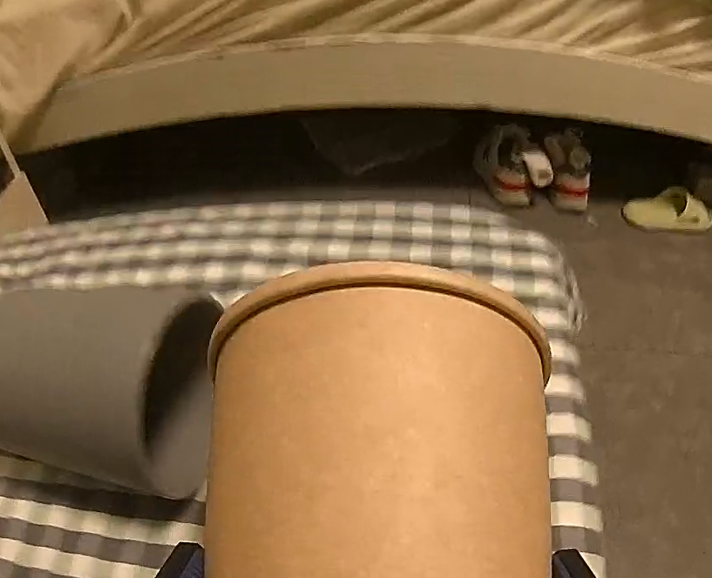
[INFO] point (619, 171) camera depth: 1234 millimetres
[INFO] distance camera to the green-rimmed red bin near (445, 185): Not in the image
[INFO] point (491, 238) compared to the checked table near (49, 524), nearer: The checked table near (49, 524)
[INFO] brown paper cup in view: True
